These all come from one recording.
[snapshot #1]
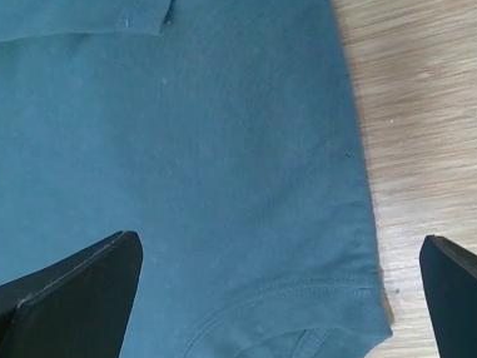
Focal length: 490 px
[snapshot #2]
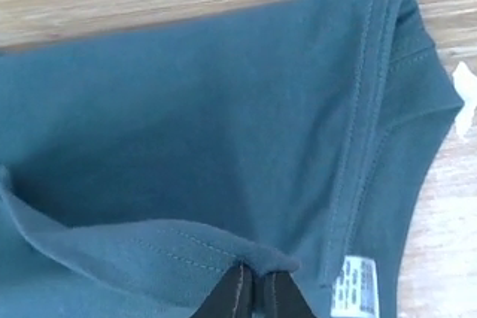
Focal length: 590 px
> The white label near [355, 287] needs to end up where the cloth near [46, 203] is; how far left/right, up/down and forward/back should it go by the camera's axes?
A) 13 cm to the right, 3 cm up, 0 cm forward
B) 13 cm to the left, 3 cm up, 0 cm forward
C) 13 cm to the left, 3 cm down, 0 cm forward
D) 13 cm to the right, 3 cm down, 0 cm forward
B
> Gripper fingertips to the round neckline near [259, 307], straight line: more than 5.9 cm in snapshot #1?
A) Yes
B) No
A
